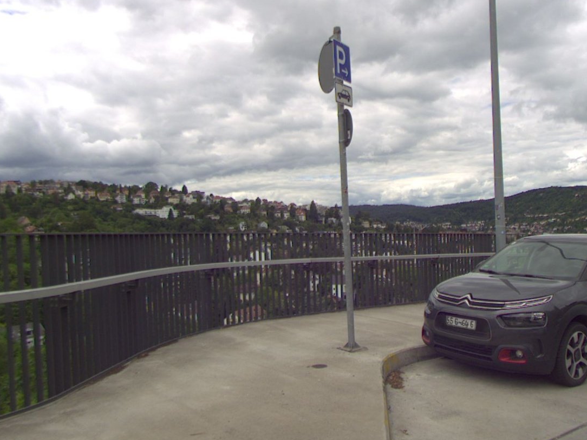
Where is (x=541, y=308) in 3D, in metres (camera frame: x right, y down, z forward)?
(2.44, 0.83, 5.15)

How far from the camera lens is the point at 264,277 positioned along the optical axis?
828 cm

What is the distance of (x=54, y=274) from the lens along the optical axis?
4462 millimetres

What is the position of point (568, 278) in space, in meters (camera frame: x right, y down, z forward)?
(2.94, 0.61, 5.58)

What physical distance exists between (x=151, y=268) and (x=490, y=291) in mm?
3654

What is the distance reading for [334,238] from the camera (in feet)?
29.2

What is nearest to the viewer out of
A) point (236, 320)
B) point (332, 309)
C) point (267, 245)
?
point (236, 320)

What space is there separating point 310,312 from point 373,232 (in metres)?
1.90

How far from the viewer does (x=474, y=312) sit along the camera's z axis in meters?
5.38

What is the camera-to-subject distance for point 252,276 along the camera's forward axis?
8.15 meters

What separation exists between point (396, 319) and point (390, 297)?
1713mm

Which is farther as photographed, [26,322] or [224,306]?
[224,306]

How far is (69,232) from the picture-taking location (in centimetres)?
469

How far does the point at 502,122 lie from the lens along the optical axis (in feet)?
39.3

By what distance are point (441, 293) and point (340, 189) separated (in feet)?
5.38

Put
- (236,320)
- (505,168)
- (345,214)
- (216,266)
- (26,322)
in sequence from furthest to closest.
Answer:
1. (505,168)
2. (236,320)
3. (216,266)
4. (345,214)
5. (26,322)

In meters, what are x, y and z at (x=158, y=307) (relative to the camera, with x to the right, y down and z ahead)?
(-1.57, 0.99, 6.35)

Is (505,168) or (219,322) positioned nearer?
(219,322)

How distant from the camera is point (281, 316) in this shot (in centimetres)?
838

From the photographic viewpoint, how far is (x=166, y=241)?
6.59 meters

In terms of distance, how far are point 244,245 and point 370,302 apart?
2.77 m

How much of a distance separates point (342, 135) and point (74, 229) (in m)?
2.90

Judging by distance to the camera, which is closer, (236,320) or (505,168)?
(236,320)
